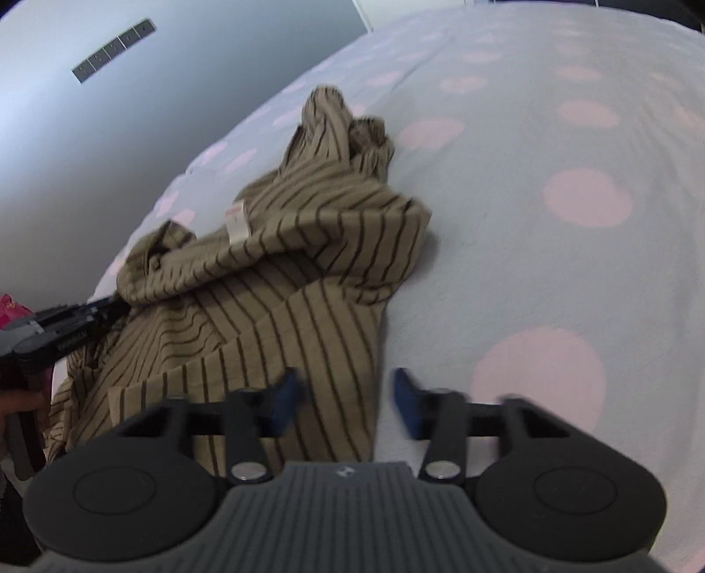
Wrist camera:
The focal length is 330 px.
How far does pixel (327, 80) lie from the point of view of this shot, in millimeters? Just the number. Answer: 535
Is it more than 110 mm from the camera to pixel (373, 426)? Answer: Yes.
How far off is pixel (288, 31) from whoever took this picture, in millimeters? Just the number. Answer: 1285
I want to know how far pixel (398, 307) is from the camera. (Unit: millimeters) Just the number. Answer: 186
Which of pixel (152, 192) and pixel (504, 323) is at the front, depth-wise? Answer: pixel (504, 323)
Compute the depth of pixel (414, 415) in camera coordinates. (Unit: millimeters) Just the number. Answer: 88
